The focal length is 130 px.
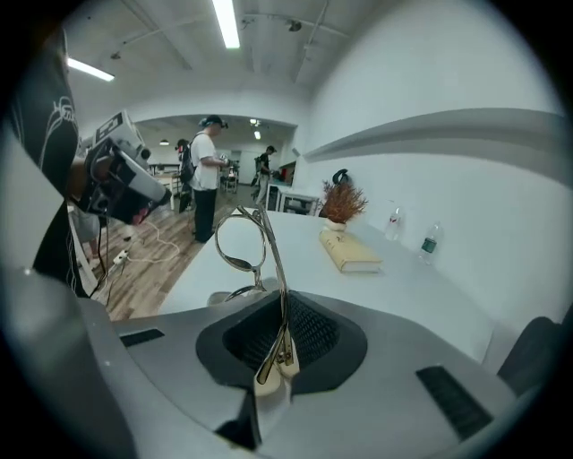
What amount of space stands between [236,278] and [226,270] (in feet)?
0.130

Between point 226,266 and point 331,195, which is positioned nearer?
point 226,266

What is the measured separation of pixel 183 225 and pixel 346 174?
2.503 meters

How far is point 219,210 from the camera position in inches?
119.23

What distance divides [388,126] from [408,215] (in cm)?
59.4

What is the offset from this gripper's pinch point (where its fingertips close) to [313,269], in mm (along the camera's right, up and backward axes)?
(83, -69, -266)

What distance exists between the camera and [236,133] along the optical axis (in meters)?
3.881

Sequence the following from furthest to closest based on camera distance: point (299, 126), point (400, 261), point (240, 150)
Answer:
point (240, 150)
point (299, 126)
point (400, 261)

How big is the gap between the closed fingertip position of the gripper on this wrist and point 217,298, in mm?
143

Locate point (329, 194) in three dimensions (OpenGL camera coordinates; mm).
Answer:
(173, 130, -536)

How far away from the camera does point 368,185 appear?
1.004 metres

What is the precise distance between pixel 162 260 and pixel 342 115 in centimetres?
248.9

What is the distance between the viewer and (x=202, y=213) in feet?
4.828

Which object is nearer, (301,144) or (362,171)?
(362,171)

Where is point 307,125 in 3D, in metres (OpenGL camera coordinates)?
(0.424, 2.097, -2.410)

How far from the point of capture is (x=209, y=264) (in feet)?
1.009

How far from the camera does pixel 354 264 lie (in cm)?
36.6

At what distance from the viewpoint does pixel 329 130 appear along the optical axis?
1440 millimetres

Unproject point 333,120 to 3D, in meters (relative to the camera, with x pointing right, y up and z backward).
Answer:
(0.560, 1.277, -1.346)

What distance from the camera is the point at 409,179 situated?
2.085 feet

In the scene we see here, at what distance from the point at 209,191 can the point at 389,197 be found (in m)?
1.697

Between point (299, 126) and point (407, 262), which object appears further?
point (299, 126)

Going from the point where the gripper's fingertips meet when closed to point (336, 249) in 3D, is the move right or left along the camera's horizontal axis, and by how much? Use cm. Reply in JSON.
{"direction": "right", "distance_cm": 16.8}

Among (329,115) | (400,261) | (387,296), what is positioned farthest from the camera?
(329,115)

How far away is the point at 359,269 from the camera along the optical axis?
0.375m

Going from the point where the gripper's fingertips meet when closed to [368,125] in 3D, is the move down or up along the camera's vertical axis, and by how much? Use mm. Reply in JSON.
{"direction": "up", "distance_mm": 809}

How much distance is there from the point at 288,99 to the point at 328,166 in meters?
1.829
